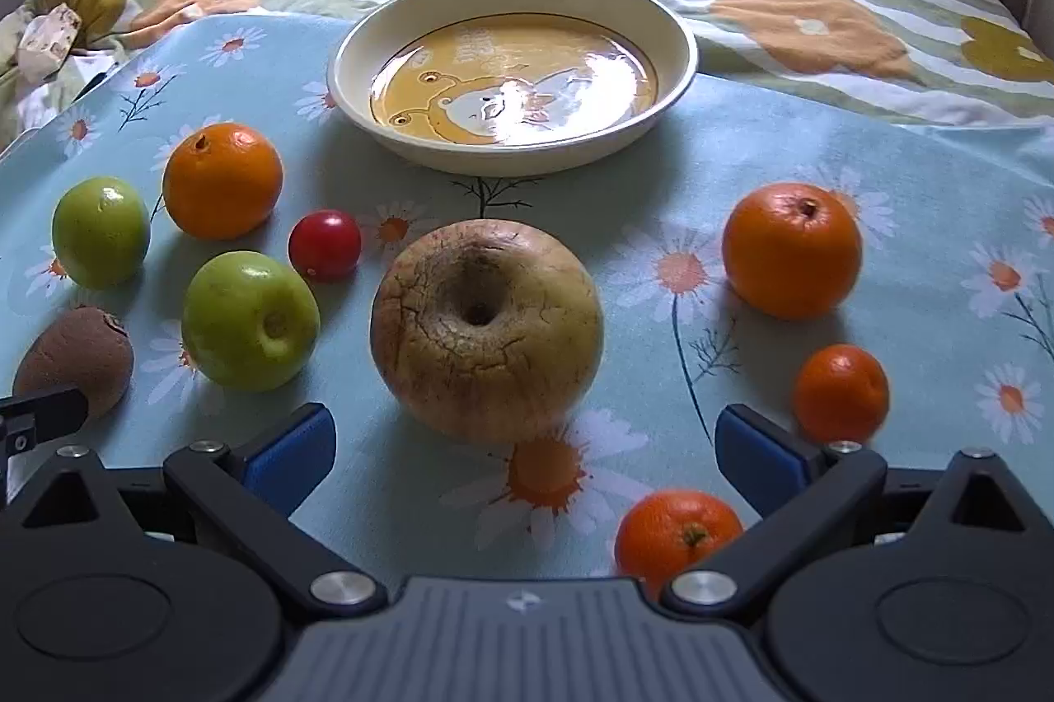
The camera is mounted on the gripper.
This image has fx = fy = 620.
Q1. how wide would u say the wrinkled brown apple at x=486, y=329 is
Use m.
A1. 0.071

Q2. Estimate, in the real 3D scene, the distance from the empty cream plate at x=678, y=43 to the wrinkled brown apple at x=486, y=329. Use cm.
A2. 22.6

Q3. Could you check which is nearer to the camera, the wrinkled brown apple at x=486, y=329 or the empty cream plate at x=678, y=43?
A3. wrinkled brown apple

